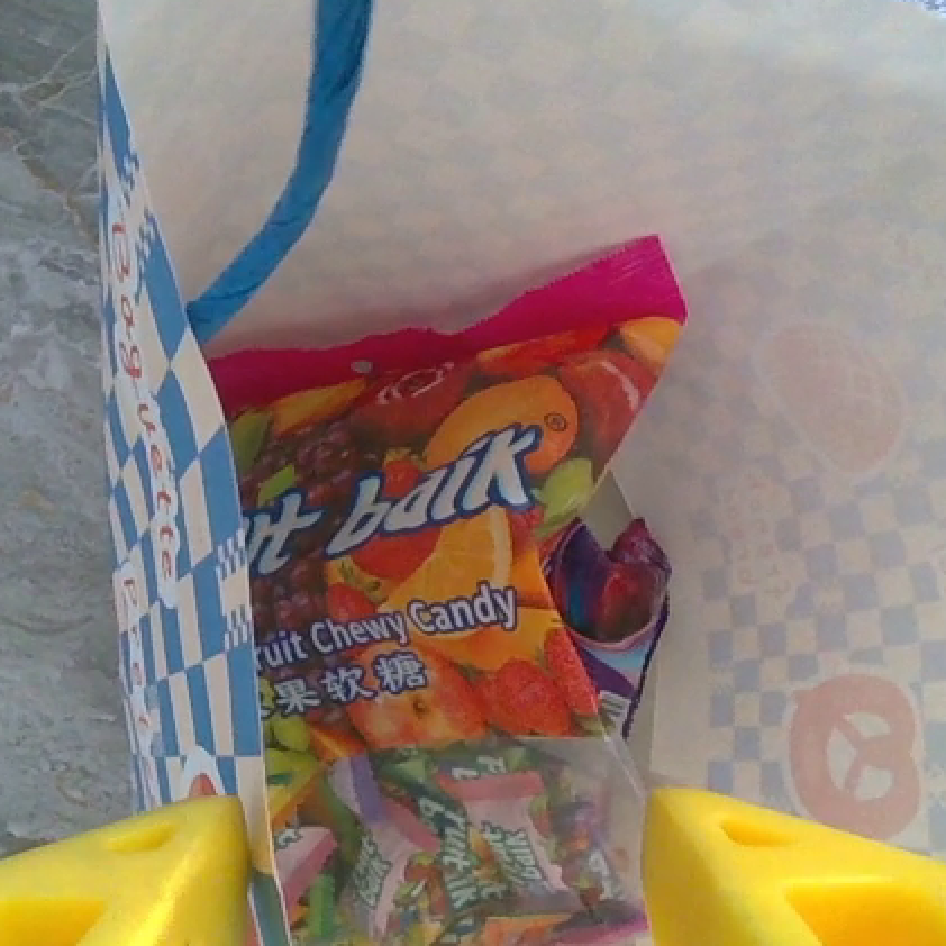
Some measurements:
- If this photo were mirrored left to right, would the part of the paper bag at column 879, row 470 end up on the left half?
- Yes
- To move the paper bag at column 879, row 470 away from the middle of the image, do I slide it right or left?
- Right
